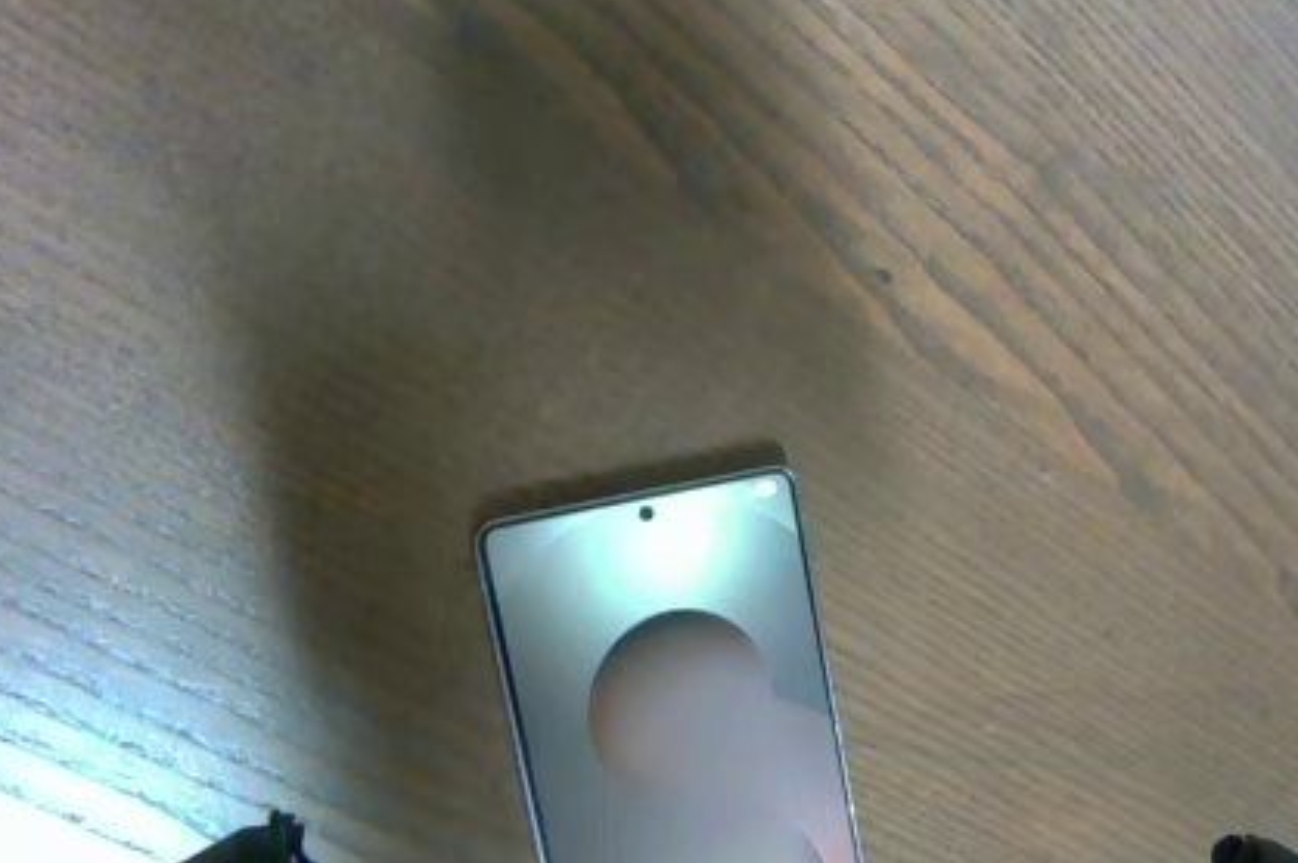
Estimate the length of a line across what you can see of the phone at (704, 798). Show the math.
Actual span ~ 7.7 cm
Endpoints: (534, 830), (846, 773)
Span in the image = sqrt((846 - 534)**2 + (830 - 773)**2) = 317 px
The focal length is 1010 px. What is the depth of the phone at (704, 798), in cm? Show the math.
Depth = focal length * actual span / span in the image = 1010 * 7.7 / 317 = 24.5 cm
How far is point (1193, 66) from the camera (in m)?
0.33
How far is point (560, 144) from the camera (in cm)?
23.3
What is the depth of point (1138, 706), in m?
0.32
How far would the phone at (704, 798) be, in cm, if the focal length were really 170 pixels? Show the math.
Depth = focal length * actual span / span in the image = 170 * 7.7 / 317 = 4.1 cm
